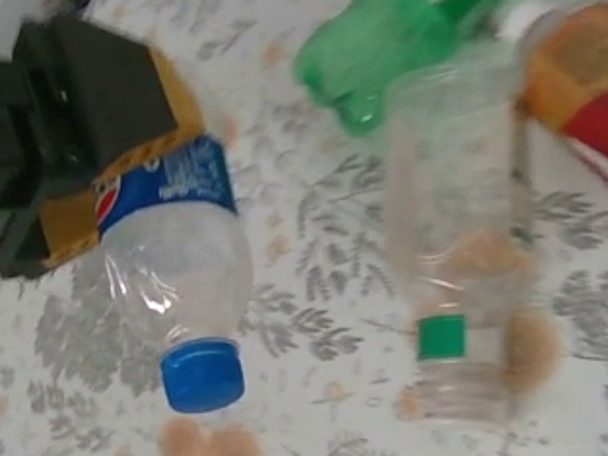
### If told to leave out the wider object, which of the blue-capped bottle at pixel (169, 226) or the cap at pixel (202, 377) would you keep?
the cap

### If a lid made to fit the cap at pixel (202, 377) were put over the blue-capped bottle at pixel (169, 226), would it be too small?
yes

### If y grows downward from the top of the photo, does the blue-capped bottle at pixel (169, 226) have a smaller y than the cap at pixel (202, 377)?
yes

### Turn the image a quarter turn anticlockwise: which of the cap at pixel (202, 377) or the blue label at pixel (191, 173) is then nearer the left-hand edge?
the blue label

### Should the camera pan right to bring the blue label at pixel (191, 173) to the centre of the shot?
no

